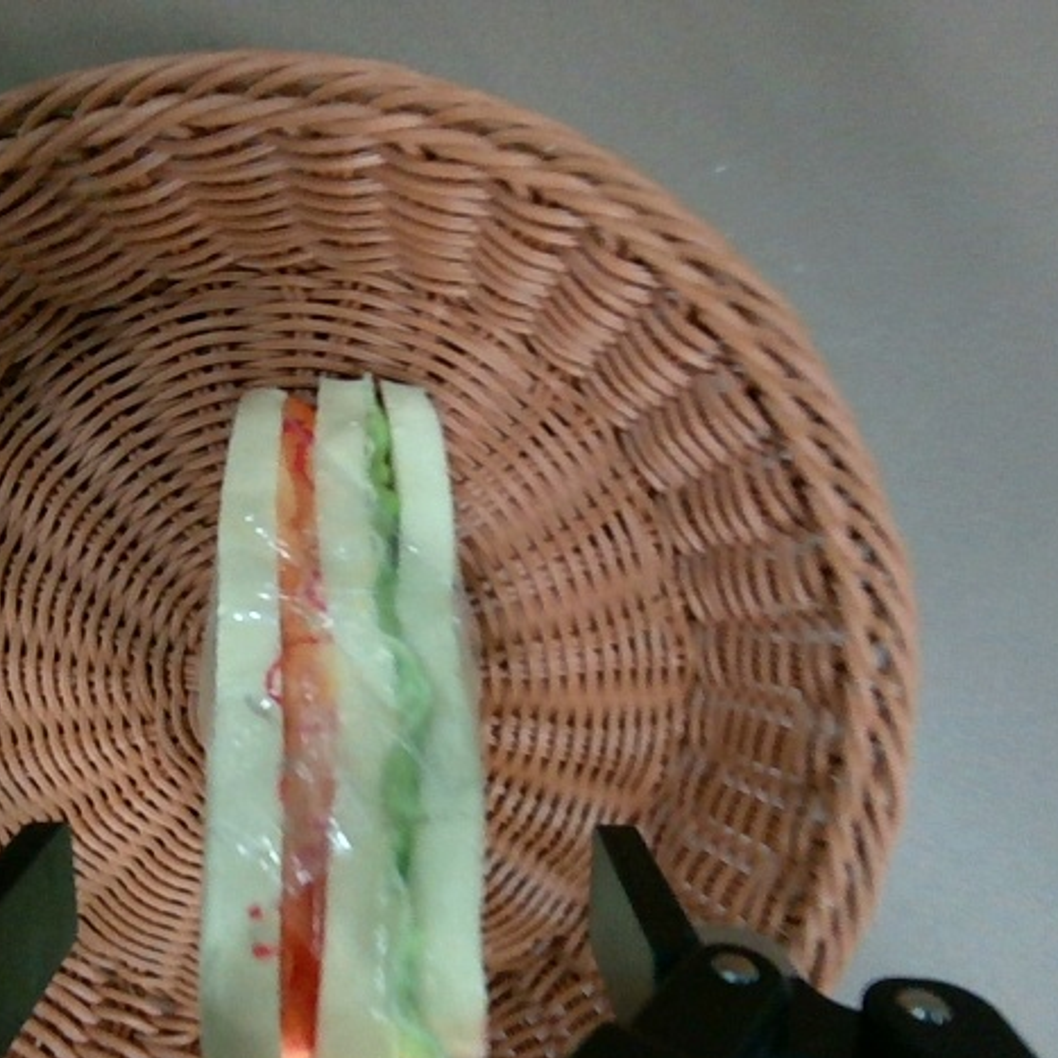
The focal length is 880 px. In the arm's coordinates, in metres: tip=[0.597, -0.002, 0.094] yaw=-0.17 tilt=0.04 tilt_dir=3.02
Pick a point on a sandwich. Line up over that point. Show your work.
Sandwich: at (345, 771)
Going straight down, the gripper lands at: (339, 836)
Offset right in the image: about 0.002 m
Offset up in the image: about 0.017 m
Image right, in the arm's axes = (cos(yaw), sin(yaw)) = (cos(-0.17), sin(-0.17)) = (0.986, -0.169)
Image up, in the arm's axes = (-sin(yaw), cos(yaw)) = (0.169, 0.986)
Move = offset right * image right + offset up * image up = 0.002 * (0.986, -0.169) + 0.017 * (0.169, 0.986) = (0.005, 0.016) m
New position = tip + move = (0.597, -0.002) + (0.005, 0.016) = (0.602, 0.014) m
Length of the move = sqrt(0.005^2 + 0.016^2) = 0.017 m
Already lined up (within 0.02 m)? 0.017 < 0.02, so yes
